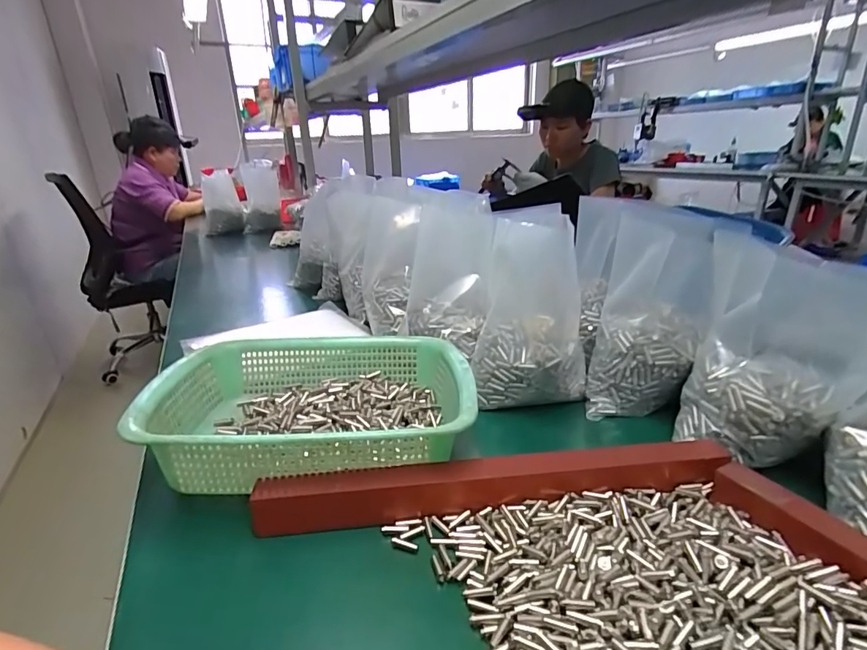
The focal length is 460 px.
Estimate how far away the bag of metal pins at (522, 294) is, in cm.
55.6
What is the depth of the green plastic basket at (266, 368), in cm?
46.9
